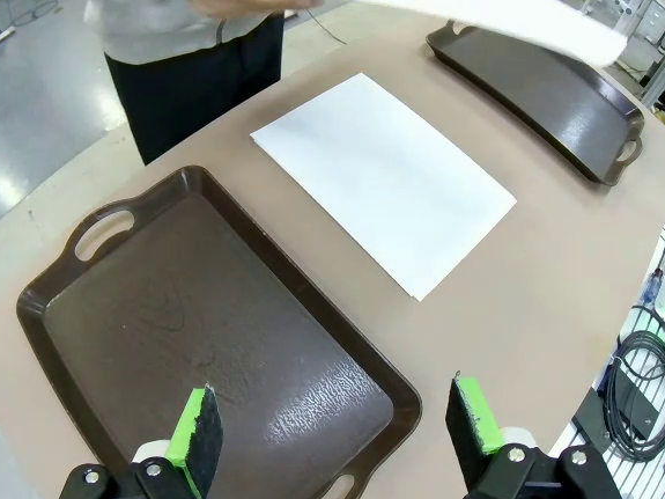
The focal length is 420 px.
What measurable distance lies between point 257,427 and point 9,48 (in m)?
3.00

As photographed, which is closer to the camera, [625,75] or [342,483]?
[342,483]

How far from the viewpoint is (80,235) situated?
1.410 feet

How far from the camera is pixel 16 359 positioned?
38.3cm

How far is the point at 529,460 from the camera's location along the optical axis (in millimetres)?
82

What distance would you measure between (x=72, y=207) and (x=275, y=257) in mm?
1412

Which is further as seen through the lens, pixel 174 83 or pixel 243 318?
pixel 174 83

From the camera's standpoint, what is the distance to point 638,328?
0.61 m

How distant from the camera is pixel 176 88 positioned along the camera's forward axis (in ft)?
2.05

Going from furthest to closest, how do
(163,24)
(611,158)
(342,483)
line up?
(611,158), (163,24), (342,483)

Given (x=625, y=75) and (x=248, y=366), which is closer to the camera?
(x=248, y=366)

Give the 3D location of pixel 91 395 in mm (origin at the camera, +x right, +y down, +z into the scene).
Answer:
(-255, 153, 373)

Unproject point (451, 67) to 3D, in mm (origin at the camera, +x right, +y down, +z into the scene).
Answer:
(200, -303, 634)

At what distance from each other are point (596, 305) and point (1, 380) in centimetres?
75.9

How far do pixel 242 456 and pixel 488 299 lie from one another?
1.058ft

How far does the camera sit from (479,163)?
554 millimetres

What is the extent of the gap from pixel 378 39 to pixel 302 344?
527 millimetres

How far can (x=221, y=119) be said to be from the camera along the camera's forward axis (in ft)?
1.80

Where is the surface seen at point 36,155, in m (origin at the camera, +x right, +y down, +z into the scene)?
(-1.359, -0.447, 1.555)

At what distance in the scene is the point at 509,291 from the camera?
47.4 cm

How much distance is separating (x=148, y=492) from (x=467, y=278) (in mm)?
444

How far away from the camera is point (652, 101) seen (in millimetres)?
1561

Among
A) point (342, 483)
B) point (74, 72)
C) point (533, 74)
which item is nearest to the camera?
point (342, 483)
